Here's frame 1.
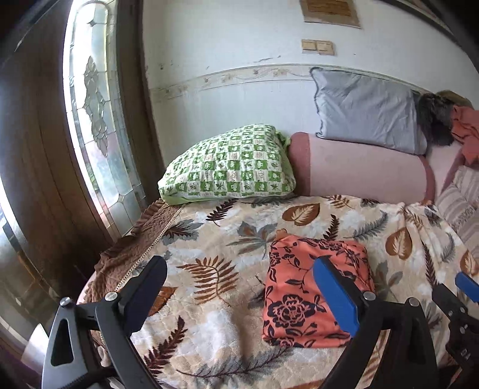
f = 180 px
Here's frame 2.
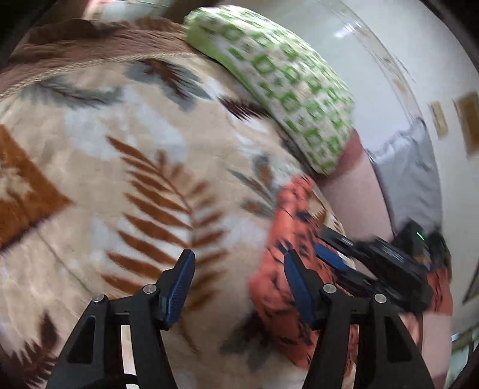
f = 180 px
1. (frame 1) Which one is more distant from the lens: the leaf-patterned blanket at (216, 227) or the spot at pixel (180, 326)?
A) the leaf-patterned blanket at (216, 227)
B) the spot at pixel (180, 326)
A
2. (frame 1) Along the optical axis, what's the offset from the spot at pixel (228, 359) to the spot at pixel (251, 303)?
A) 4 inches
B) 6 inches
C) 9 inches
A
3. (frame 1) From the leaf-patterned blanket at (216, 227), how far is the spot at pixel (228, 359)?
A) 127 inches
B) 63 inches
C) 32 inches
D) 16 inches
D
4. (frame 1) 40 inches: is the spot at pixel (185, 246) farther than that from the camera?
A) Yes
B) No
B
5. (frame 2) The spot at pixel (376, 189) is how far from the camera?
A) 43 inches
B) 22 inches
B
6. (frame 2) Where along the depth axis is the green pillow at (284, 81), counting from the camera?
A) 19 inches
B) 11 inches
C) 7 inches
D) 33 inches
B
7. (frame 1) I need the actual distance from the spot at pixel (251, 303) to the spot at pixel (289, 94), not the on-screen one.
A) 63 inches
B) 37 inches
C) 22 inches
B
